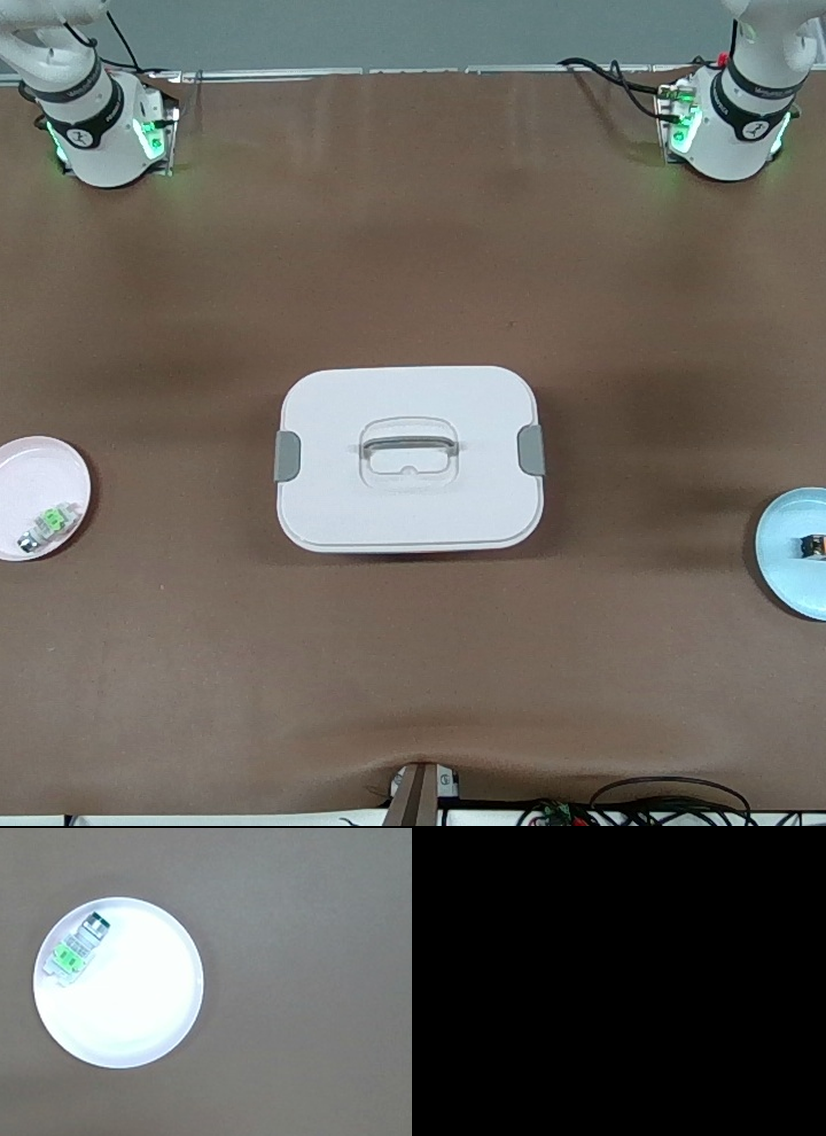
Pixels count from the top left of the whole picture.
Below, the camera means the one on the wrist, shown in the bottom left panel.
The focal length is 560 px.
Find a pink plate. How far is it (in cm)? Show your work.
Location: (140, 1004)
Edges: (118, 897), (118, 1069)
Size in the image = 1069 − 897 = 172 px
True size ≈ 18.7 cm
Distance from the camera = focal length × true size ÷ size in the image = 560 × 18.7 ÷ 172 = 60.9 cm
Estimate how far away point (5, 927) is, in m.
0.616
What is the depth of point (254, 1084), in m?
0.631
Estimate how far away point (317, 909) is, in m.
0.608
